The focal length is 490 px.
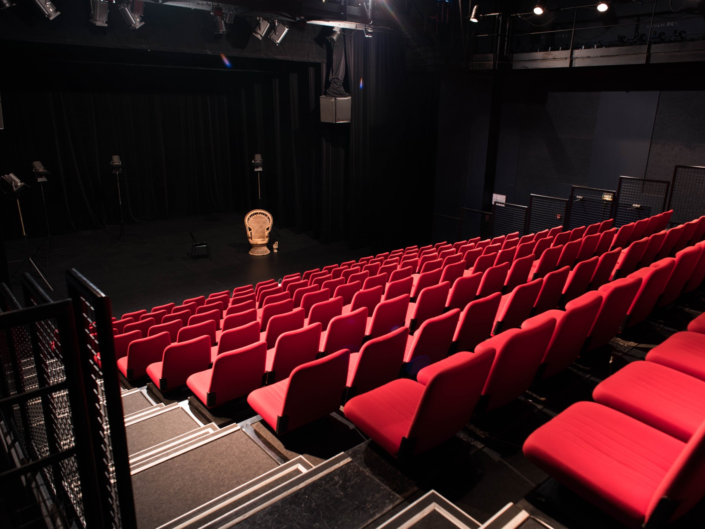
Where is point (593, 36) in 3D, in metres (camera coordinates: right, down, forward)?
(4.71, -4.45, 9.67)

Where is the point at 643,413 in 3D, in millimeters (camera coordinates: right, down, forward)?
(1273, 650, 2161)

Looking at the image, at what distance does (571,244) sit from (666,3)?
5894 millimetres

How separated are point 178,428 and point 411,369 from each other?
1.49 metres

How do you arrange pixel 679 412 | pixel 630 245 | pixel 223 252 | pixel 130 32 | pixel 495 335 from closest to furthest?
pixel 679 412, pixel 495 335, pixel 630 245, pixel 130 32, pixel 223 252

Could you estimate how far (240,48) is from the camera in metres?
8.24

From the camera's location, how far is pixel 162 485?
89.8 inches

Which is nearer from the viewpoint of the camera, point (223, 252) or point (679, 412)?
point (679, 412)

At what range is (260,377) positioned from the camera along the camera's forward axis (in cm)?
325

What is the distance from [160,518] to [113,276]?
7.54m

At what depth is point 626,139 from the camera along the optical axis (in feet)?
31.5

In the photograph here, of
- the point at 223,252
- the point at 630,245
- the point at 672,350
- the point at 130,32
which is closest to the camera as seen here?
the point at 672,350

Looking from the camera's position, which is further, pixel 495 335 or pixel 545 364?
pixel 495 335

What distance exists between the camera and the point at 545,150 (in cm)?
1086

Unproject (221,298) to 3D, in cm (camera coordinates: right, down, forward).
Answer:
(-177, 46, 667)

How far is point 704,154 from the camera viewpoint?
28.8 ft

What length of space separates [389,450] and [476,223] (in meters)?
9.90

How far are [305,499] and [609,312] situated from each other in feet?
7.26

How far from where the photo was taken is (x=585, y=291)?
4736 mm

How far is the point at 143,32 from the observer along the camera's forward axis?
729 cm

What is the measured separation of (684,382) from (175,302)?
277 inches

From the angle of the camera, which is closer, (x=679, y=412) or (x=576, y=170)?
(x=679, y=412)

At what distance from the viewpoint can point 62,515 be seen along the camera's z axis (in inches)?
59.7
